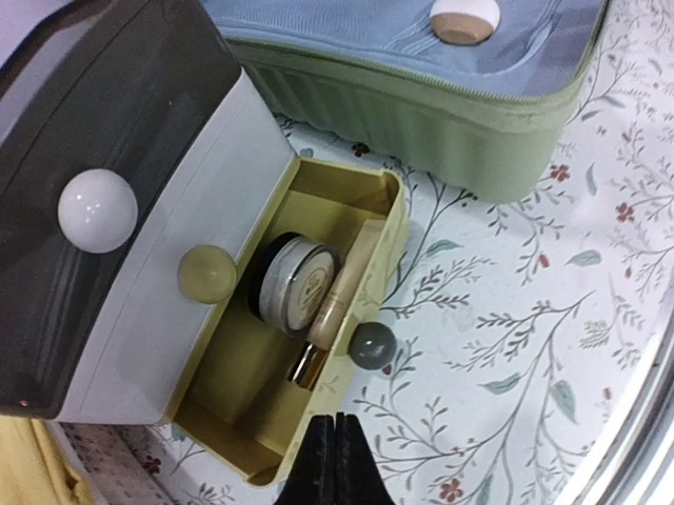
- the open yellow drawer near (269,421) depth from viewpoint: 22.7 centimeters
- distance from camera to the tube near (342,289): 22.9 centimeters
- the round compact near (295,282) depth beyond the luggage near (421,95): 3.3 centimeters
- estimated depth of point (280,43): 19.8 centimeters
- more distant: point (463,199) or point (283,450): Point (463,199)
